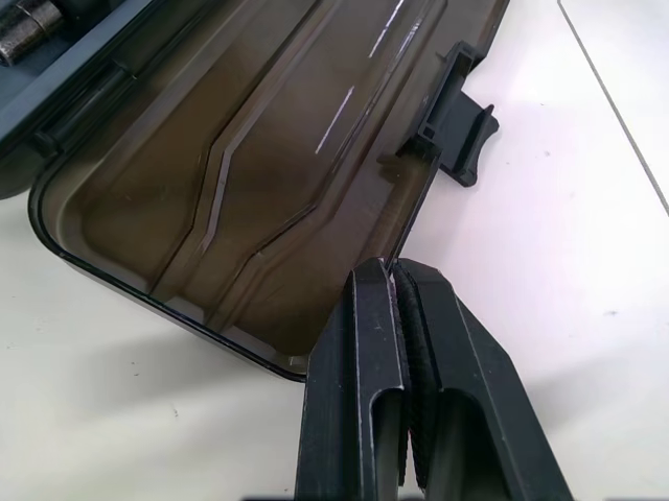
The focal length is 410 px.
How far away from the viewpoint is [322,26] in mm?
129

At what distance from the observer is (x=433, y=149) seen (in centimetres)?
12.1

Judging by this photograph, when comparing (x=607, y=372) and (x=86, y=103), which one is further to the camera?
(x=607, y=372)

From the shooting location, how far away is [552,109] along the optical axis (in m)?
0.16

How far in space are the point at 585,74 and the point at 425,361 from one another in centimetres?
17.3

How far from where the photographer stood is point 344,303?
0.08 m

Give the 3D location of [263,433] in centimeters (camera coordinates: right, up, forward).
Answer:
(-1.5, -4.1, 9.0)

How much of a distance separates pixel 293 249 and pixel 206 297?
24mm

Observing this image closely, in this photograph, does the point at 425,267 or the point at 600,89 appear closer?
the point at 425,267

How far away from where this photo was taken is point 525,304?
0.408ft

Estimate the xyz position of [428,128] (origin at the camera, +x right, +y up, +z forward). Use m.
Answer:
(0.028, 0.035, 0.121)

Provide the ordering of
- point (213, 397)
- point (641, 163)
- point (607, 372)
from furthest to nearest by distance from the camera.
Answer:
point (641, 163) > point (607, 372) > point (213, 397)

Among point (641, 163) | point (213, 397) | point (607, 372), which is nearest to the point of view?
point (213, 397)

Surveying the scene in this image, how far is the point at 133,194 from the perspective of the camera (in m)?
0.09

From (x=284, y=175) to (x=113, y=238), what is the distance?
0.04 meters

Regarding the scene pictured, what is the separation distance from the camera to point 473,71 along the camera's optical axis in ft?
0.50

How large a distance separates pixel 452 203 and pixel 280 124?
0.06m

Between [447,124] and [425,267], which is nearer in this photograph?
[425,267]

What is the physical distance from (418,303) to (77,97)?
0.278 ft

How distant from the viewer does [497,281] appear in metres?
0.12

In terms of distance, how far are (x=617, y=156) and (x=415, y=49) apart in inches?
3.73

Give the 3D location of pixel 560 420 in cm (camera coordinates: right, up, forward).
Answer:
(6.4, -4.8, 11.4)

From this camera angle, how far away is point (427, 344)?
0.214 feet
